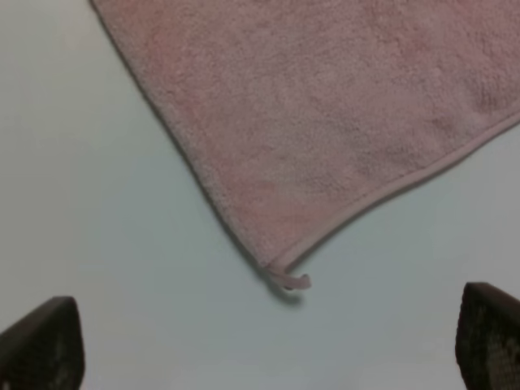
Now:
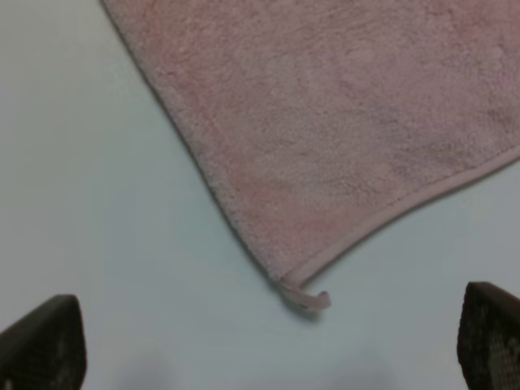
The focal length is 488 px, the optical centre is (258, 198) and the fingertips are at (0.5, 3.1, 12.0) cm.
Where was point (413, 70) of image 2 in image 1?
[370, 87]
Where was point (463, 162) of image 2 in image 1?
[415, 163]
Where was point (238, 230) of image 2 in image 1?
[229, 224]
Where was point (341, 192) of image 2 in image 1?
[316, 189]
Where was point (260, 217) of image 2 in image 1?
[248, 212]
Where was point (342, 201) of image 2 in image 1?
[317, 197]
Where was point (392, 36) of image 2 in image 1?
[350, 60]
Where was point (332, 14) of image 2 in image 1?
[301, 42]
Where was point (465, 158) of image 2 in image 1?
[416, 160]
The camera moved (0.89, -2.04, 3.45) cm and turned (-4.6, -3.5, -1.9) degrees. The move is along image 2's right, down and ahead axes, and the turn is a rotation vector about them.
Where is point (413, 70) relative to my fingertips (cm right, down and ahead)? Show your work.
In image 1: (370, 87)
Lens distortion: small
Corrected for the turn = (370, 87) rotated by (4.6, 3.5, 1.9) degrees = (409, 47)
Shift in y = 47 - 70 = -23 px
Pixels from centre = 47 - 198 = -151 px
Depth = (focal length * move down - pixels from centre * move ahead) / shift = (488 * (-2.04) - (-151) * 3.45) / (-23) = (-995.52 - (-520.95)) / (-23) = -474.57 / (-23) = 20.6 cm
Right of the camera = (x - centre x) * depth / focal length = (413 - 258) * 20.6 / 488 = 6.5 cm
Down from the camera = (y - centre y) * depth / focal length = (70 - 198) * 20.6 / 488 = -5.4 cm
From the fingertips = (right, down, depth) - fingertips = (6.5, -5.4, 20.6) - (0.5, 3.1, 12.0) = (6.0, -8.5, 8.6) cm
If I closed now, would that point be between the fingertips? no
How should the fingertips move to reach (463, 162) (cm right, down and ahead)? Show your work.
In image 1: (415, 163)
Lens distortion: small
Corrected for the turn = (415, 163) rotated by (4.6, 3.5, 1.9) degrees = (452, 128)
Shift in y = 128 - 162 = -34 px
Pixels from centre = 128 - 198 = -70 px
Depth = (focal length * move down - pixels from centre * move ahead) / shift = (488 * (-2.04) - (-70) * 3.45) / (-34) = (-995.52 - (-241.5)) / (-34) = -754.02 / (-34) = 22.2 cm
Right of the camera = (x - centre x) * depth / focal length = (463 - 258) * 22.2 / 488 = 9.3 cm
Down from the camera = (y - centre y) * depth / focal length = (162 - 198) * 22.2 / 488 = -1.6 cm
From the fingertips = (right, down, depth) - fingertips = (9.3, -1.6, 22.2) - (0.5, 3.1, 12.0) = (8.8, -4.7, 10.2) cm
If I closed now, would that point be between the fingertips? no
